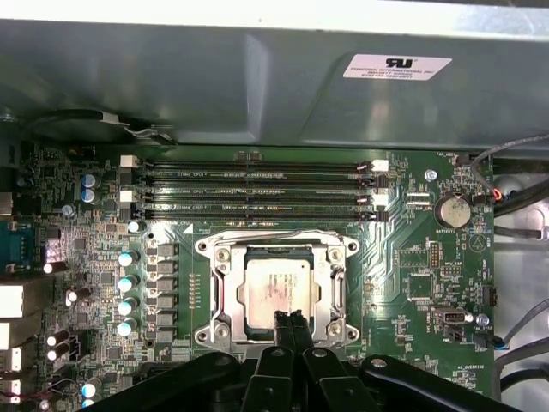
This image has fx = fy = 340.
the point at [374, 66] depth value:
10.8 centimeters.
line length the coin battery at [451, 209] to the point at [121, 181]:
20.4 centimeters.
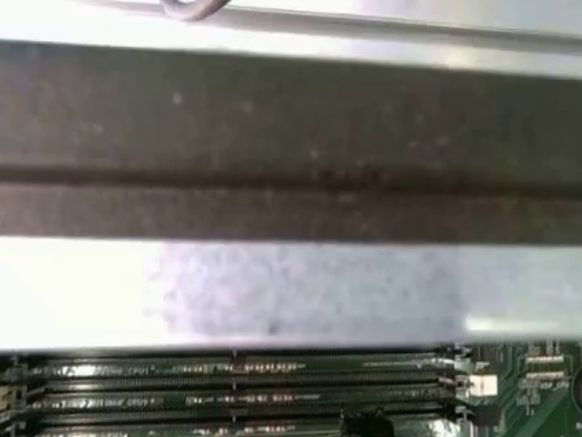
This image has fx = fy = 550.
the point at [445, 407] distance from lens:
18.1 centimeters.
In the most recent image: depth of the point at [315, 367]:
18.0 centimeters.
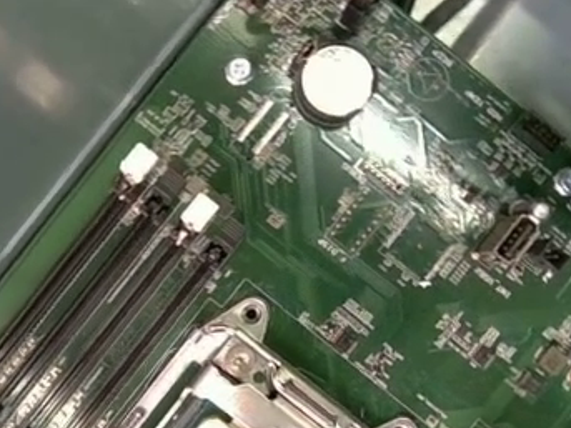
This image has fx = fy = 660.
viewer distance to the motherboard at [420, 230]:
20.1 centimeters.
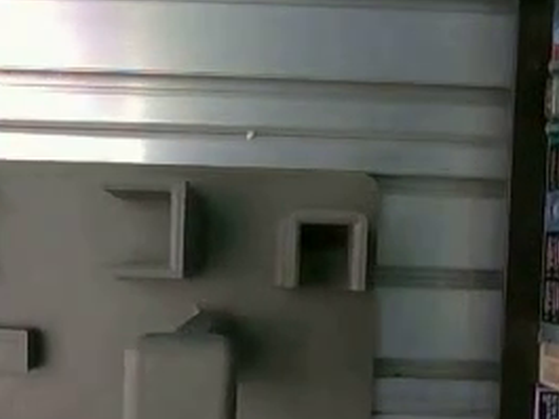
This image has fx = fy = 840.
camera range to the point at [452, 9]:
36.7 centimeters.
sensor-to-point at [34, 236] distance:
35.3 centimeters.
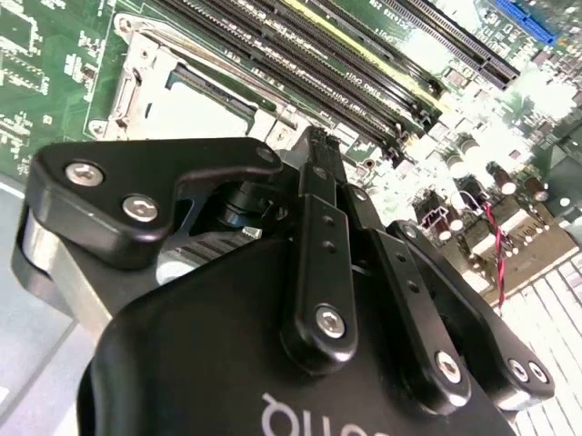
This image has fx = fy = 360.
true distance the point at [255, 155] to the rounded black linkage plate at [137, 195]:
4.7 centimeters.
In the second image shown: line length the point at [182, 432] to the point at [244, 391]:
2.4 centimeters.
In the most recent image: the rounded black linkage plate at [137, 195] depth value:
7.7 centimeters.
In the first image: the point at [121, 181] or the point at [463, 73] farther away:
The point at [121, 181].
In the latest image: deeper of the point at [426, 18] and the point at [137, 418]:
The point at [426, 18].
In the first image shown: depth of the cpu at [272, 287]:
20.8 centimeters.
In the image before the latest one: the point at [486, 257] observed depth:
36.1 centimeters.
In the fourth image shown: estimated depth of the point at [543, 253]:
34.4 centimeters.
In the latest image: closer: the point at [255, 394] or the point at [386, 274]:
The point at [255, 394].
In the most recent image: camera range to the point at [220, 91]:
16.5 centimeters.
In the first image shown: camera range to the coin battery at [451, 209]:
21.7 centimeters.
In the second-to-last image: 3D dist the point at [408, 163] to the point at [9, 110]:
17.2 centimeters.
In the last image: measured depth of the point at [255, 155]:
11.7 centimeters.
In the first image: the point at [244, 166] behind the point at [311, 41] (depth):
12.1 centimeters.
